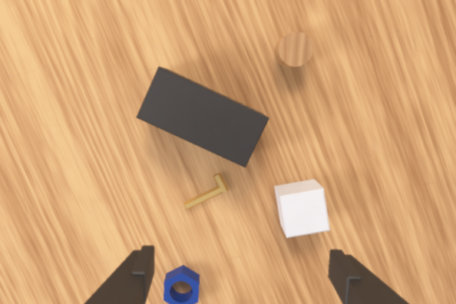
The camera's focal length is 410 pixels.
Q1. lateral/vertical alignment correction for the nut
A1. 39 millimeters to the left; 92 millimeters down

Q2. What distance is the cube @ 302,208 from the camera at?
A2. 274 millimeters

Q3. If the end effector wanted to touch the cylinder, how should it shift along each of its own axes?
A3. 41 millimeters to the right; 90 millimeters up; 118 millimeters forward

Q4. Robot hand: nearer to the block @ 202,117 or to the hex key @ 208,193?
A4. the block

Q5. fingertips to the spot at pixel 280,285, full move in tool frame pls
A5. 39 millimeters to the right; 85 millimeters down; 132 millimeters forward

